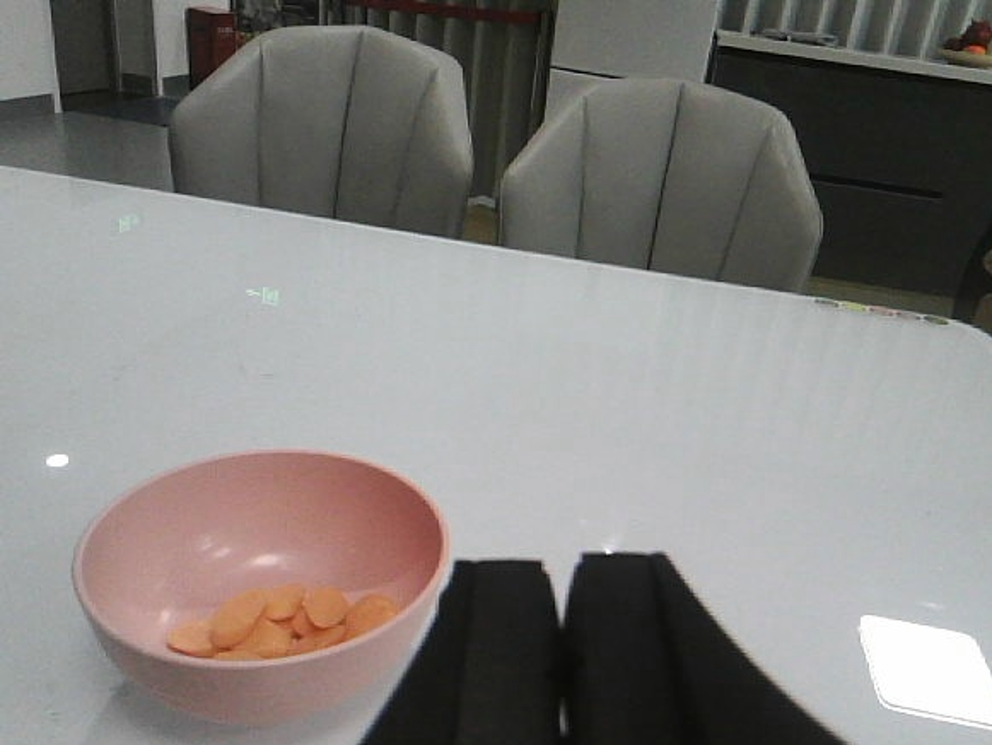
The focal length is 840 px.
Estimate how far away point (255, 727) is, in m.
0.314
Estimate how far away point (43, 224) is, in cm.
79.9
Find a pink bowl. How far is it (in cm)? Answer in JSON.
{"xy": [217, 528], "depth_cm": 36.9}
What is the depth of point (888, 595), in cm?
43.7
